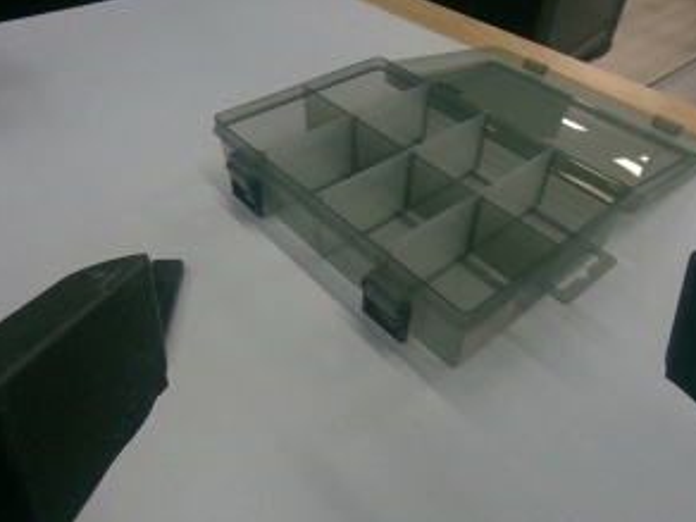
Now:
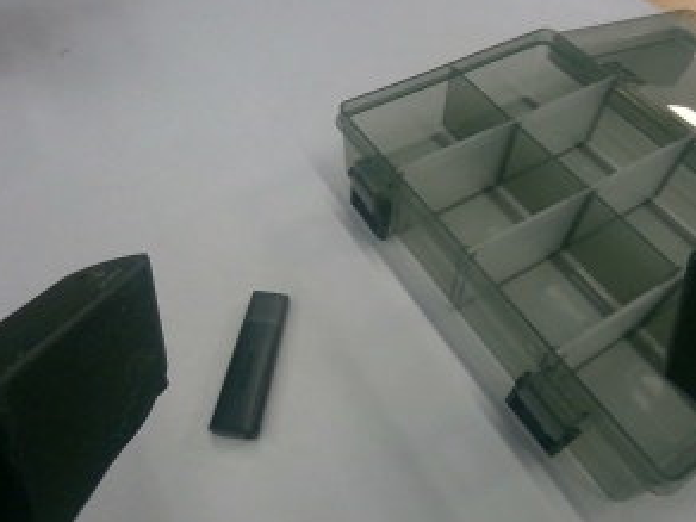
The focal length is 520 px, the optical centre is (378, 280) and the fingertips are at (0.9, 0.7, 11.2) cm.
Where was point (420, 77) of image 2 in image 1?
[280, 94]
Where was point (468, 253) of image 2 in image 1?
[316, 197]
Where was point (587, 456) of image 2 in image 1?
[423, 333]
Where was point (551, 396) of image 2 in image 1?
[385, 283]
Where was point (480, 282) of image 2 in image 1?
[328, 217]
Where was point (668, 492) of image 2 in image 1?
[481, 340]
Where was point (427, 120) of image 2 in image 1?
[294, 128]
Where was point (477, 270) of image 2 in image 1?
[324, 207]
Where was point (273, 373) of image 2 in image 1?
[172, 317]
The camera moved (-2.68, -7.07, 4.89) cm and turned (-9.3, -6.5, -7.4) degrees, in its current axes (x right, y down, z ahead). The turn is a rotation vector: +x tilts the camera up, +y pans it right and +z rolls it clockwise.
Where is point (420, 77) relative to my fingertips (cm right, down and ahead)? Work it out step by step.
In image 1: (280, 94)
Lens distortion: small
With the camera's turn undone = (280, 94) rotated by (9.3, 6.5, 7.4) degrees = (367, -13)
Parallax in y = -13 − 77 = -90 px
Pixels from centre = -13 − 280 = -293 px
Depth = (focal length × move down − pixels from centre × move ahead) ÷ parallax = (520 × (-7.07) − (-293) × 4.89) ÷ (-90) = (-3676.4 − (-1432.77)) ÷ (-90) = -2243.63 ÷ (-90) = 24.9 cm
Right of the camera = (x − centre x) × depth ÷ focal length = (420 − 378) × 24.9 ÷ 520 = 2.0 cm
Down from the camera = (y − centre y) × depth ÷ focal length = (77 − 280) × 24.9 ÷ 520 = -9.7 cm
From the fingertips = (right, down, depth) − fingertips = (2.0, -9.7, 24.9) − (0.9, 0.7, 11.2) = (1.1, -10.4, 13.7) cm
Between the fingers? no
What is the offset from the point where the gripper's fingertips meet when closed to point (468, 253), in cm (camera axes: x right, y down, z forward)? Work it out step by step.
In image 1: (316, 197)
Lens distortion: small
With the camera's turn undone = (316, 197) rotated by (9.3, 6.5, 7.4) degrees = (391, 104)
Parallax in y = 104 − 253 = -149 px
Pixels from centre = 104 − 280 = -176 px
Depth = (focal length × move down − pixels from centre × move ahead) ÷ parallax = (520 × (-7.07) − (-176) × 4.89) ÷ (-149) = (-3676.4 − (-860.64)) ÷ (-149) = -2815.76 ÷ (-149) = 18.9 cm
Right of the camera = (x − centre x) × depth ÷ focal length = (468 − 378) × 18.9 ÷ 520 = 3.3 cm
Down from the camera = (y − centre y) × depth ÷ focal length = (253 − 280) × 18.9 ÷ 520 = -1.0 cm
From the fingertips = (right, down, depth) − fingertips = (3.3, -1.0, 18.9) − (0.9, 0.7, 11.2) = (2.4, -1.7, 7.7) cm
Between the fingers? no
